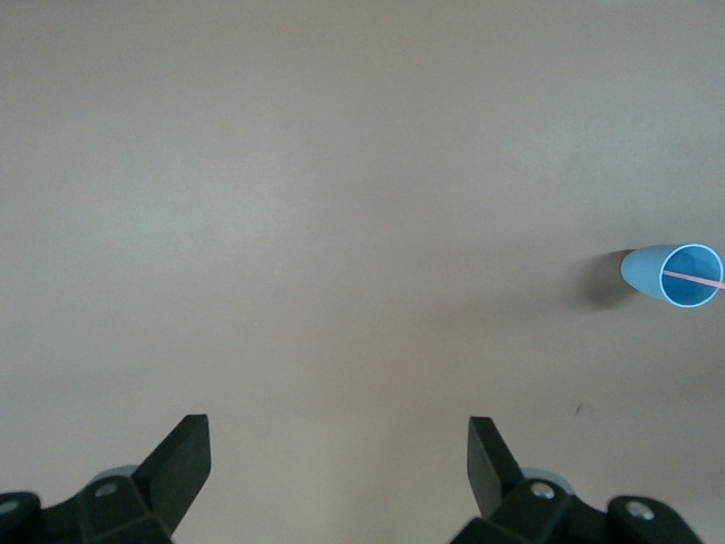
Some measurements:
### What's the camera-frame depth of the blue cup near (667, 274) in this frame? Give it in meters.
0.585 m.

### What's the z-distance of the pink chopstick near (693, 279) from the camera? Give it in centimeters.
54.0 cm.

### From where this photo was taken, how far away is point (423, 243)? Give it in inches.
24.6 in.

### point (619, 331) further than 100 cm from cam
No.

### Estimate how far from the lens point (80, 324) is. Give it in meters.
0.633 m.

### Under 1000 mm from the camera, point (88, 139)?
Yes.

